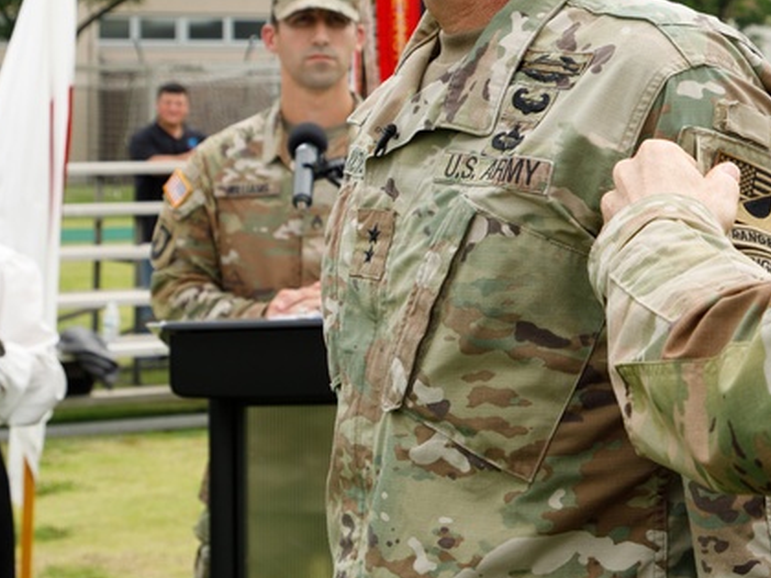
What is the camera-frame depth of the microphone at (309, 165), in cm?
453.1
